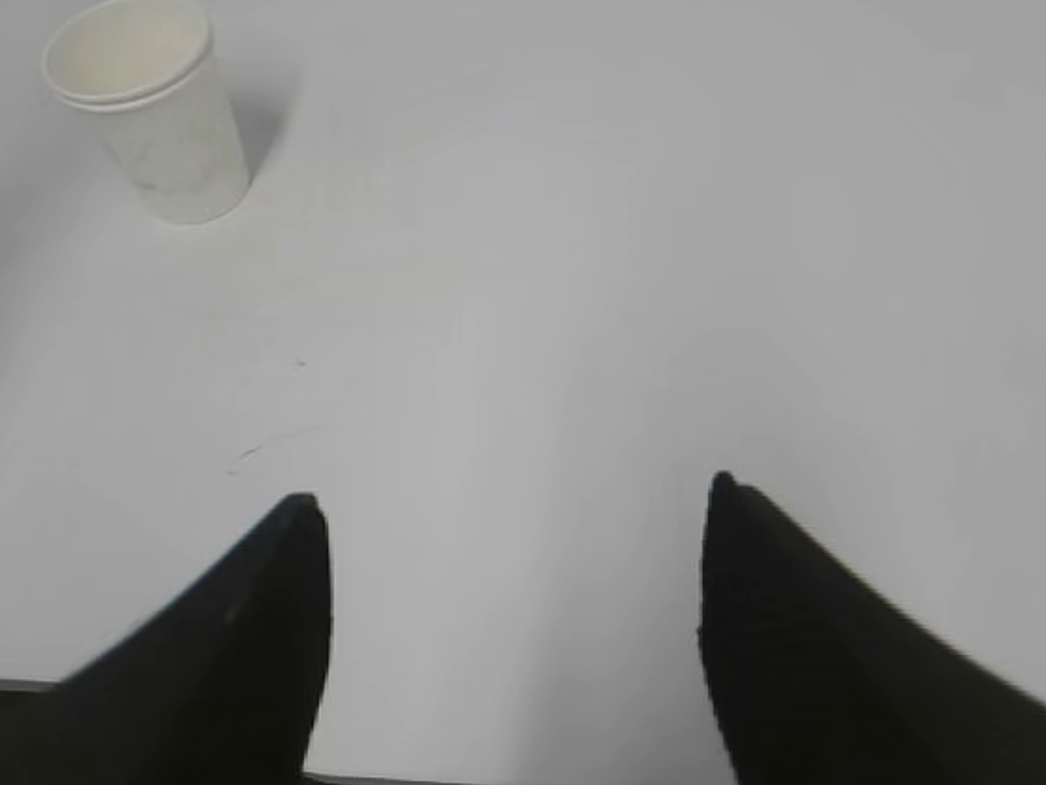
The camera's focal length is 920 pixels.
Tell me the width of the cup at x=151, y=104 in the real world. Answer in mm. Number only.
64
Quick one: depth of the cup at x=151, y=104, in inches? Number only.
15.6
